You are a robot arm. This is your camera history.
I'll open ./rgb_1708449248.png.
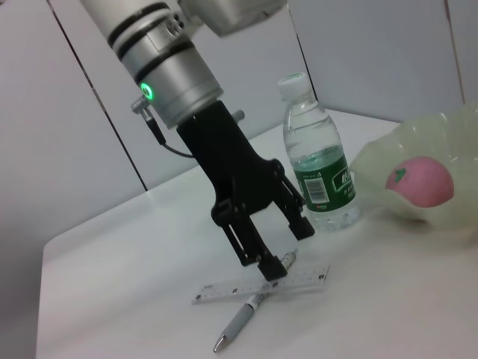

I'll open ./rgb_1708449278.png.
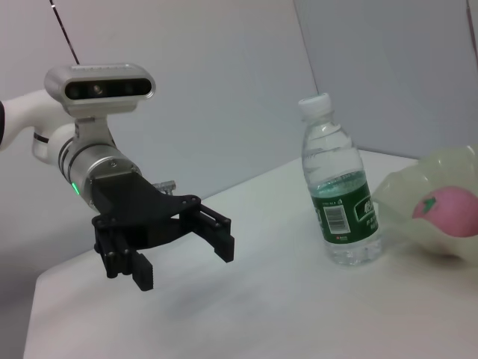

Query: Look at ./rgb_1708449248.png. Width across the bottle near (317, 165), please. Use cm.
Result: Approximately 5.8 centimeters
